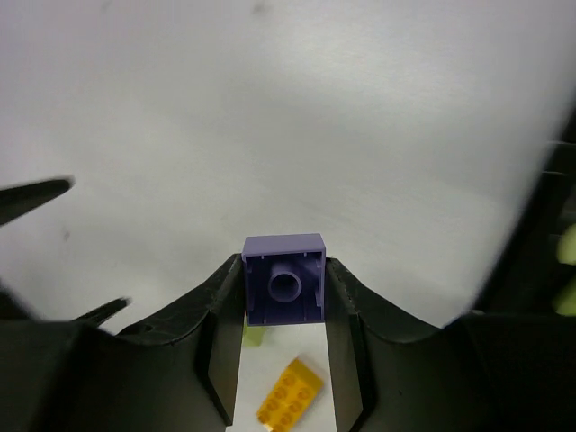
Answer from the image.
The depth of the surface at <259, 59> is 29.4 centimetres.
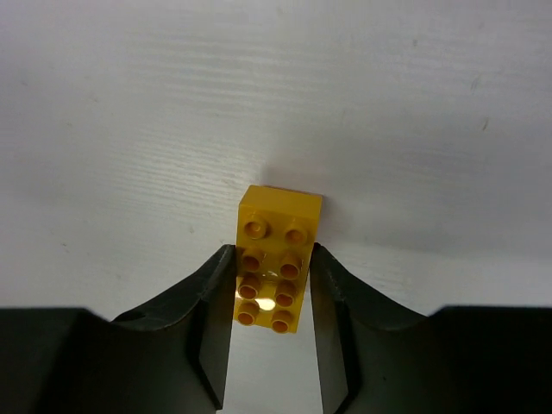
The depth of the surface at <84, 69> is 14.8 centimetres.
